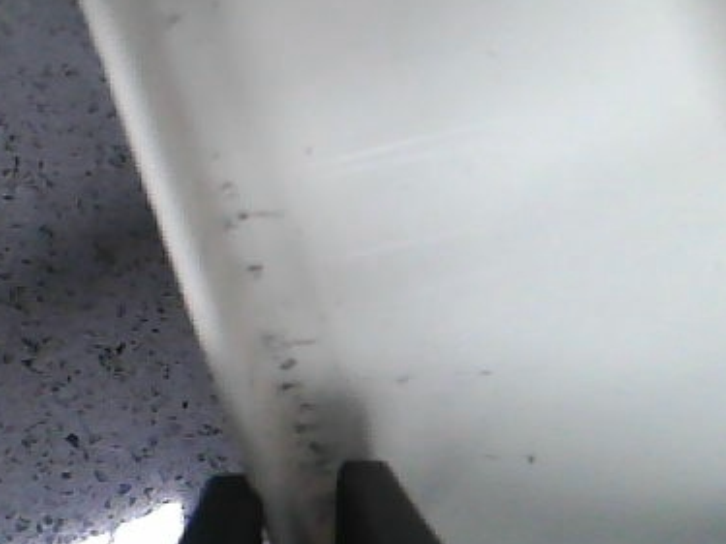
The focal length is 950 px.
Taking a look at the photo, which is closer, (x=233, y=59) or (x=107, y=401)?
(x=233, y=59)

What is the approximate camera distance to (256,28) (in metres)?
0.13

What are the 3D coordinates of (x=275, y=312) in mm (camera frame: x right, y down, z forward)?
(-12, 6, 135)

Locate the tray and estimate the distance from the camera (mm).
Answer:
(510, 256), 139 mm

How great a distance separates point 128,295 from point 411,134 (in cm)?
11.8

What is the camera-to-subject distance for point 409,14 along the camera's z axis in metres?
0.14

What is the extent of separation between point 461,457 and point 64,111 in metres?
0.15

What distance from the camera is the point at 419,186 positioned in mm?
137

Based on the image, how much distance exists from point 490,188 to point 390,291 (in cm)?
2.0

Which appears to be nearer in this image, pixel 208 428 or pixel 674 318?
pixel 674 318

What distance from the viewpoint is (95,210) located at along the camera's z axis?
234mm

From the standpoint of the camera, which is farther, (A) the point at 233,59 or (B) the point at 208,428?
(B) the point at 208,428

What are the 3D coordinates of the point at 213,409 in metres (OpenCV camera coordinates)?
(-0.038, 0.036, 0.244)

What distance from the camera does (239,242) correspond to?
0.13 metres

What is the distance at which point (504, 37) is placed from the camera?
138 mm

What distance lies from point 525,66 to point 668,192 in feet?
0.09

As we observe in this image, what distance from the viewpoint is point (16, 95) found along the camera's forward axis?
23.4 cm

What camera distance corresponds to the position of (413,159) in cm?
13.7
